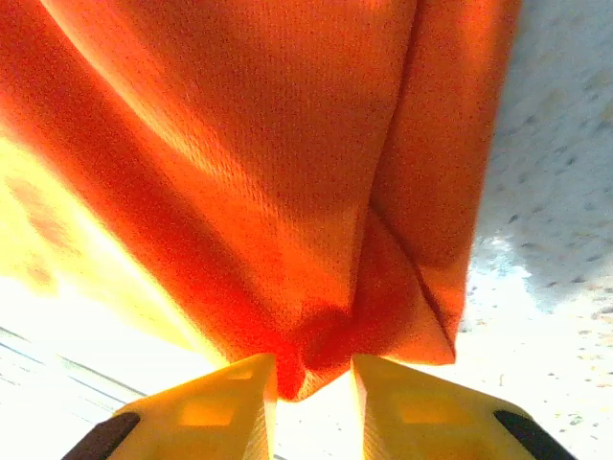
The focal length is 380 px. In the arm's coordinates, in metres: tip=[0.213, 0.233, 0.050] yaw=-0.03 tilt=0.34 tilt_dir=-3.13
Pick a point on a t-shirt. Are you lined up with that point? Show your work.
T-shirt: pixel (287, 192)
Going straight down, the gripper lands at: (332, 330)
Offset right in the picture ≈ -0.011 m
Offset up in the picture ≈ 0.041 m
Picture right, in the arm's axes = (cos(yaw), sin(yaw)) = (cos(-0.03), sin(-0.03)) = (1.000, -0.030)
Picture up, in the arm's axes = (-sin(yaw), cos(yaw)) = (0.030, 1.000)
Move = offset right · picture right + offset up · picture up = -0.011 · (1.000, -0.030) + 0.041 · (0.030, 1.000) = (-0.010, 0.041) m
Target = tip + move = (0.213, 0.233) + (-0.010, 0.041) = (0.203, 0.274) m
Length of the move = √((-0.010)² + 0.041²) = 0.042 m
Lined up (within 0.02 m)? 0.042 ≥ 0.02, so no
